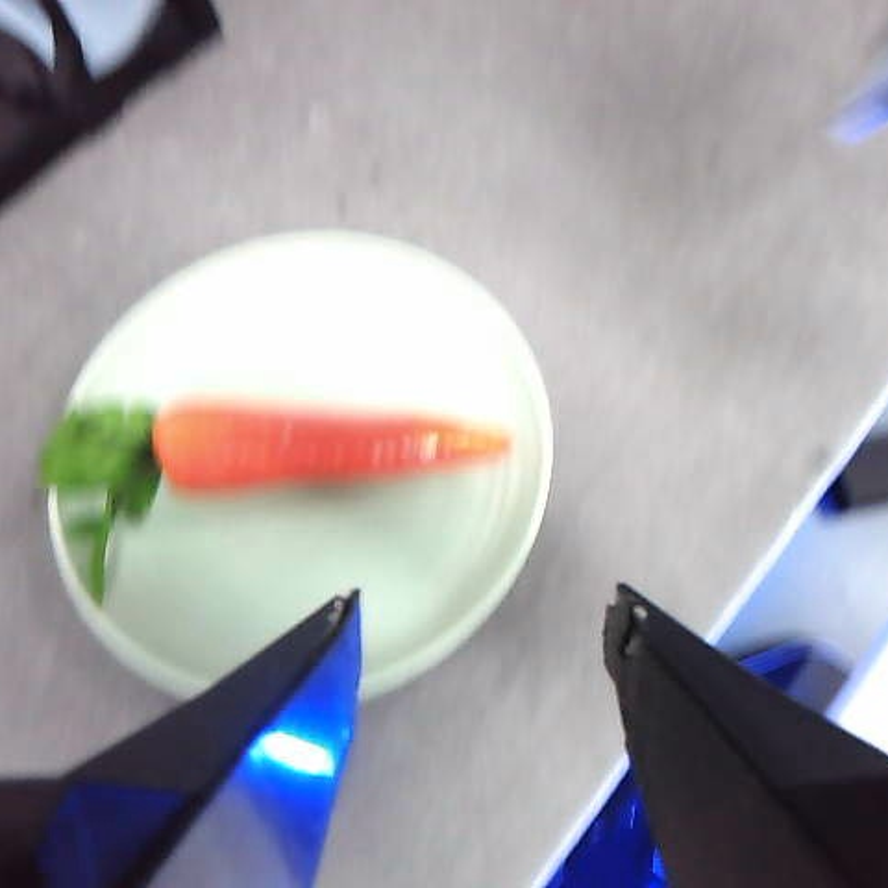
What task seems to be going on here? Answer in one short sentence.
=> A gripper seems to be picking up a toy carrot from a plate or placing it there.
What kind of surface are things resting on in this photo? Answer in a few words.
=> A plain greyish surface
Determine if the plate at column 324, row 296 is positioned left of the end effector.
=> Yes.
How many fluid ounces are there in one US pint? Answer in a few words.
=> 16 fluid ounces
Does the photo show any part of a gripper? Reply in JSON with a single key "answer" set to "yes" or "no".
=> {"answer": "yes"}
